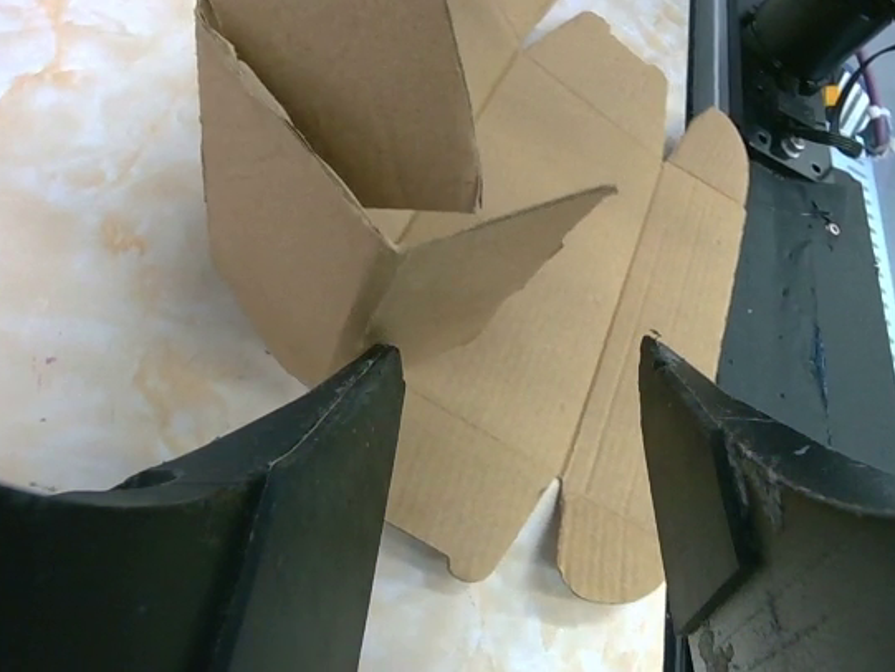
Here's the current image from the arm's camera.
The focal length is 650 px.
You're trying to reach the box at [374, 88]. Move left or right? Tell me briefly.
For alignment with the box at [374, 88], the direction of travel is left.
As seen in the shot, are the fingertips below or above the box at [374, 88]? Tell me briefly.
In the shot, the fingertips are below the box at [374, 88].
